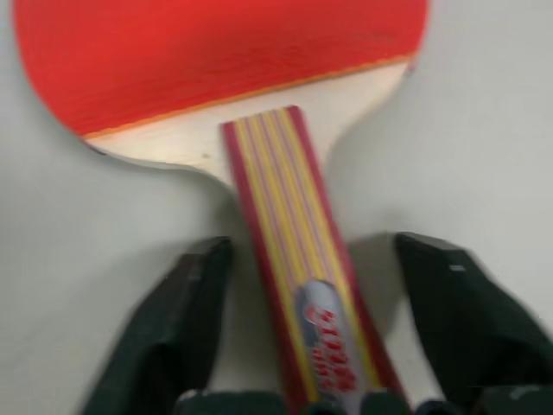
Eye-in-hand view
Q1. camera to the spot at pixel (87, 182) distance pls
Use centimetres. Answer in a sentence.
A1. That's 11.1 cm.

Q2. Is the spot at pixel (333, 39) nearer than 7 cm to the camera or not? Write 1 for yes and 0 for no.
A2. 0

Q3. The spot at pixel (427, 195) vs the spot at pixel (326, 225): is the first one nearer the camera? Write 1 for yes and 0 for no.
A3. 0

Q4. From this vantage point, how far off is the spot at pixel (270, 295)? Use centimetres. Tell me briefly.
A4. Approximately 8.5 cm.

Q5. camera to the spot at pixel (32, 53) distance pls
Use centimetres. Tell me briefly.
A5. Roughly 10.5 cm.

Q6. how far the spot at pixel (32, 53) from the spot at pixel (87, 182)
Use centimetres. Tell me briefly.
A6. Straight line: 4.3 cm.

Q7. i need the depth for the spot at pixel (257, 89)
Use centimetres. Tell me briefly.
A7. Roughly 10.4 cm.

